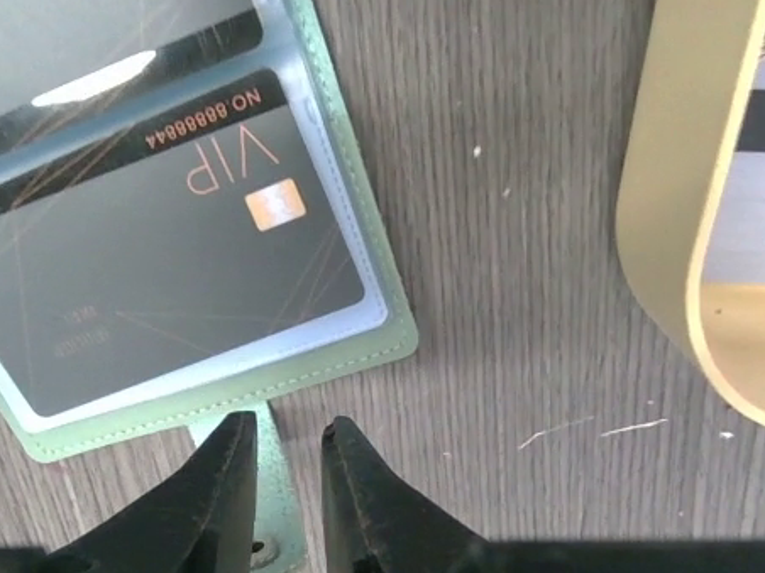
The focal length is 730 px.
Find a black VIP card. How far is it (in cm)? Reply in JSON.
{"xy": [156, 252], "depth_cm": 16.3}
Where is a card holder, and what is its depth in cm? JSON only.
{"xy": [121, 196], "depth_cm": 15.5}
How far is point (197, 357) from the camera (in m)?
0.18
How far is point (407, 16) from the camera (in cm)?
14.6
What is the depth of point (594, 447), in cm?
19.1
